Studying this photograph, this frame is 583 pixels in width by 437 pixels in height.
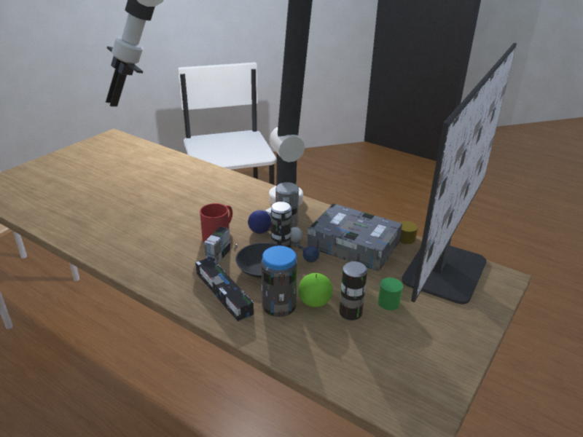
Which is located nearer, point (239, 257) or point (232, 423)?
point (239, 257)

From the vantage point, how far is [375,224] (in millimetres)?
1423

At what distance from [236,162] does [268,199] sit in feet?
3.556

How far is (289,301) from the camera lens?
118.1cm

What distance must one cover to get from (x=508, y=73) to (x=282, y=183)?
651mm

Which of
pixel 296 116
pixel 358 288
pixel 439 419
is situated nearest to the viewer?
pixel 439 419

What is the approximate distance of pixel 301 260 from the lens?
138.6cm

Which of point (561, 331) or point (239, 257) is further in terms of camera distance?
point (561, 331)

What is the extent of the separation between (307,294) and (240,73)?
75.94 inches

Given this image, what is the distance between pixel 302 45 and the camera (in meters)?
1.370

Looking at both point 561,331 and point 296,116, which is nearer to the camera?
point 296,116

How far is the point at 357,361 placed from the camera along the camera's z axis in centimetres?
109.3

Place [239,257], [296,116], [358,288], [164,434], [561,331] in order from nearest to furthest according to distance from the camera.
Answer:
[358,288] → [239,257] → [296,116] → [164,434] → [561,331]

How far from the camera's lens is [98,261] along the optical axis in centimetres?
136.5

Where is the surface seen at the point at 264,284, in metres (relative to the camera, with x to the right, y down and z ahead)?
(-0.061, 0.146, 1.166)

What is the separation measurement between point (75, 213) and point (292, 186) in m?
0.654

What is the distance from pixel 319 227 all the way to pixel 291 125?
30.4 centimetres

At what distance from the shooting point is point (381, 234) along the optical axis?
138.2cm

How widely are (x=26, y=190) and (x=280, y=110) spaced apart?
86.4 cm

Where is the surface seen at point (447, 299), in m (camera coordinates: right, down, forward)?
(0.372, 0.194, 1.259)

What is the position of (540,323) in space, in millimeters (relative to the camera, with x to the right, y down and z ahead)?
(1130, 478, 2389)

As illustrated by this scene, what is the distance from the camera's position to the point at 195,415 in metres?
1.944

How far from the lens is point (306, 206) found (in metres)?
1.620
